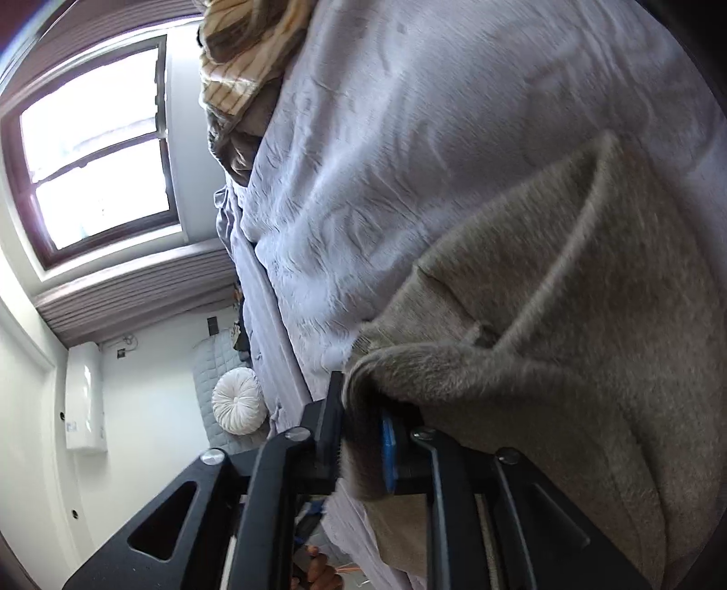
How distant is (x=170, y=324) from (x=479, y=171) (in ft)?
8.222

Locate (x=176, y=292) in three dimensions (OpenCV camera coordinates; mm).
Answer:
(-1394, -133, 1840)

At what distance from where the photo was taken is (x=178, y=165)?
1.254 meters

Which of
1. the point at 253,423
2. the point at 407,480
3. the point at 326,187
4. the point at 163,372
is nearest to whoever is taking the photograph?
the point at 407,480

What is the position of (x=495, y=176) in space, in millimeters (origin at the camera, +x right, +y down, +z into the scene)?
(51, -49, 86)

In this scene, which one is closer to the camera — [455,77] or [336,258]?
[455,77]

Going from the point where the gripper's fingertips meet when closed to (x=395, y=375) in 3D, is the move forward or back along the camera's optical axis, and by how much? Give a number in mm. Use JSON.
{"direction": "back", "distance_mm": 37}

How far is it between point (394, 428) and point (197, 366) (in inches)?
76.79

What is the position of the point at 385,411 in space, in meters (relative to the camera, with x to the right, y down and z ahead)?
(0.010, 0.036, 0.093)

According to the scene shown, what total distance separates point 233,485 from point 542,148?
5.51 inches

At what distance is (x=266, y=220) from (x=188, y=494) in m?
0.485

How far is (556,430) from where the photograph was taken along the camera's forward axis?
79 millimetres

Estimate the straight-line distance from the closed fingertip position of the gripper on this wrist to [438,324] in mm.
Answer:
48

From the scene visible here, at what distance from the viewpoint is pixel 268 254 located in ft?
1.874

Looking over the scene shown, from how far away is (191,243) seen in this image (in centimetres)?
171.4

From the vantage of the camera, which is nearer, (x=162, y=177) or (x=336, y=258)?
(x=336, y=258)

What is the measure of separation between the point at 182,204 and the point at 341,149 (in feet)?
5.898

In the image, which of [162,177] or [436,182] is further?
[162,177]

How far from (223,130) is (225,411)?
4.730 feet

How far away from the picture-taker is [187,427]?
5.019 feet

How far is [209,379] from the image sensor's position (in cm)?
157.0

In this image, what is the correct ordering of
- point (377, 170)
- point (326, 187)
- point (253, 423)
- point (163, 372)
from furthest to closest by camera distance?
point (163, 372), point (253, 423), point (326, 187), point (377, 170)

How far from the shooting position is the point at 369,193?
0.149m

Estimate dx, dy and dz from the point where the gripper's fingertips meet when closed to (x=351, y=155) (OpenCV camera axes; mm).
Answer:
(-4, -130, 23)

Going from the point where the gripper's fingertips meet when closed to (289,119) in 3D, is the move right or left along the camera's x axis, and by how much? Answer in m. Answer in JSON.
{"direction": "left", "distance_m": 0.072}

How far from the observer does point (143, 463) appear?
1.267 m

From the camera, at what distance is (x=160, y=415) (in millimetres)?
1525
